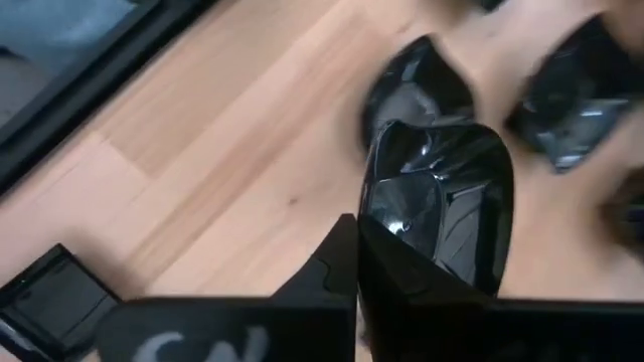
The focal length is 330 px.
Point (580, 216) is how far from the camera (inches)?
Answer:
The depth is 11.4 inches.
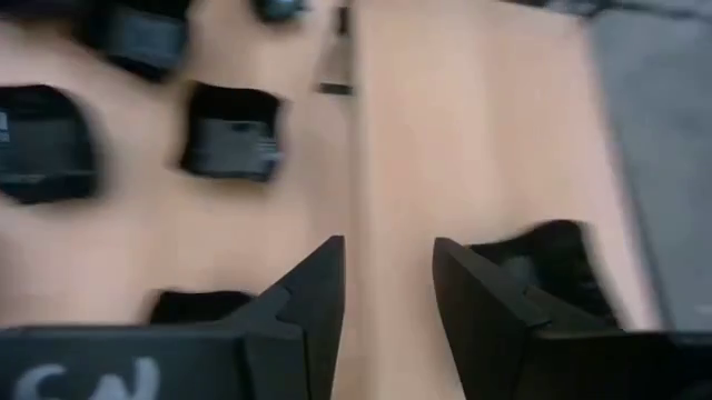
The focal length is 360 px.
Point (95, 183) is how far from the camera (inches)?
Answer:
The depth is 11.3 inches.
